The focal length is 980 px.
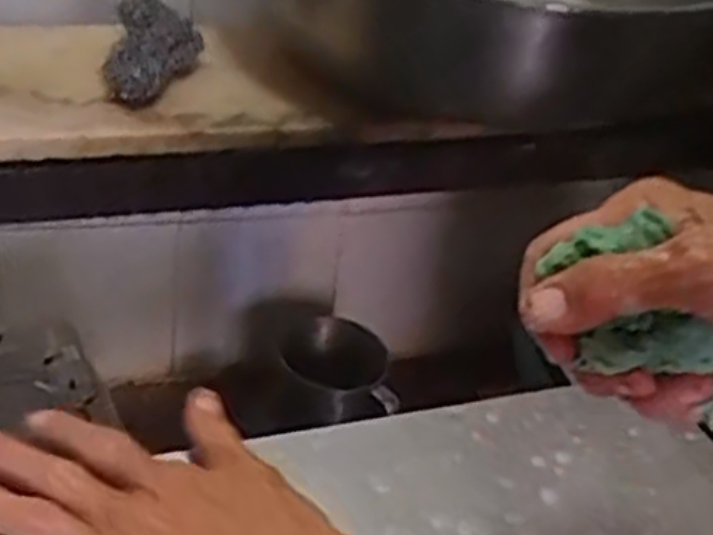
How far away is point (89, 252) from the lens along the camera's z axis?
1.064m

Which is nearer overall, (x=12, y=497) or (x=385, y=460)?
(x=12, y=497)

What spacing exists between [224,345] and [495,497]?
0.788 metres

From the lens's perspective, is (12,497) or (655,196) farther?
(12,497)

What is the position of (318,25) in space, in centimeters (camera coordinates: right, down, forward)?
(-3.0, -19.4, 78.1)

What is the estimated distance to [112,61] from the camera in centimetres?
67.9

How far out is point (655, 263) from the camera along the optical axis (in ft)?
1.089

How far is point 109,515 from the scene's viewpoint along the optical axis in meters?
0.387

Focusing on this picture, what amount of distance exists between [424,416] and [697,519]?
0.442ft

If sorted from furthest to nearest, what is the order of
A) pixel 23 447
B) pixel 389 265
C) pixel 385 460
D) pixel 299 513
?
pixel 389 265 > pixel 385 460 > pixel 23 447 > pixel 299 513

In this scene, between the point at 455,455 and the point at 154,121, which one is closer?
the point at 455,455

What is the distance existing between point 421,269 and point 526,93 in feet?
1.843

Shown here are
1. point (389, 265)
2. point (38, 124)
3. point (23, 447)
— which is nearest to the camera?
point (23, 447)

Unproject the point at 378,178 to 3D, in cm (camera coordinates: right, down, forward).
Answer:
(1.6, -6.7, 73.8)

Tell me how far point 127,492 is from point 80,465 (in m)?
0.024

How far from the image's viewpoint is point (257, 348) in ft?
3.948

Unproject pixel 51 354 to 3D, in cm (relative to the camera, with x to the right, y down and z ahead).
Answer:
(-28.3, 8.0, 89.9)

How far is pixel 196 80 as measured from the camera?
0.727m

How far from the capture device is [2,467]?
16.16 inches

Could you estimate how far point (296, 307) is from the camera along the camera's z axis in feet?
3.916

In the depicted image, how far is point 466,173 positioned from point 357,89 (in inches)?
4.38

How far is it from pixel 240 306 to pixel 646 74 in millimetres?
623

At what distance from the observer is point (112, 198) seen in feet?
2.127
